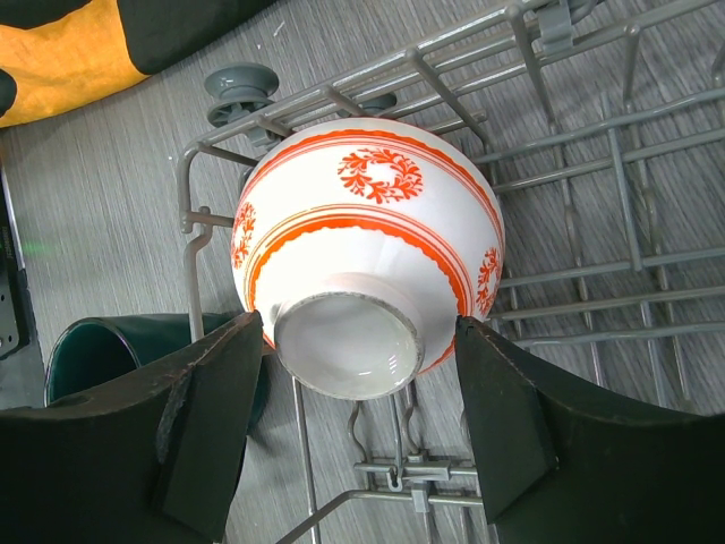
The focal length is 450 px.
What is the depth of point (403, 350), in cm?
14.0
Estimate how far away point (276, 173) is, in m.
0.153
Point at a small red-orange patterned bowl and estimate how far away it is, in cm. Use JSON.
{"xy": [368, 231], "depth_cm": 13.7}
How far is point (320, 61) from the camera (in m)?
0.256
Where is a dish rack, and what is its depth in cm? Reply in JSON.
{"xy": [529, 36], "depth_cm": 12.4}
